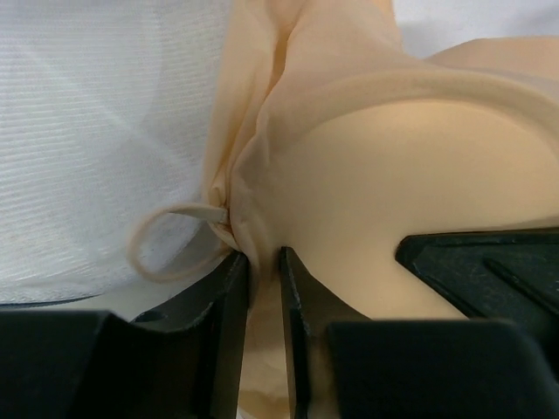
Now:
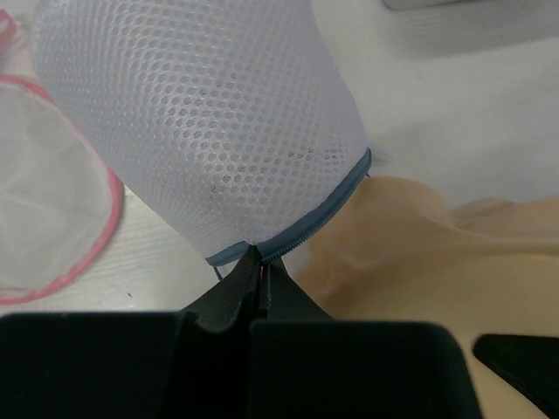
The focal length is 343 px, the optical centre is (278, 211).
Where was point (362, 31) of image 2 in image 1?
out of view
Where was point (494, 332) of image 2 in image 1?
moved
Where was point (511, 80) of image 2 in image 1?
out of view
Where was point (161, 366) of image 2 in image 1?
on the gripper
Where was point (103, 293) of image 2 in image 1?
out of view
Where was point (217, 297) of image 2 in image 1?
on the gripper
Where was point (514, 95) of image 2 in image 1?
out of view
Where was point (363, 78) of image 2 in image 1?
out of view
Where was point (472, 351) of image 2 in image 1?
moved
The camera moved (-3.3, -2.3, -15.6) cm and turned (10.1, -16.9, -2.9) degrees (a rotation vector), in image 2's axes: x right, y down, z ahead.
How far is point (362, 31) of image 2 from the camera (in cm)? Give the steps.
In image 1: out of view, so can't triangulate
Estimated depth ~ 30.8 cm
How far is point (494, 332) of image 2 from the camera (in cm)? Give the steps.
In image 1: it moved, so can't triangulate
Estimated depth ~ 16.6 cm
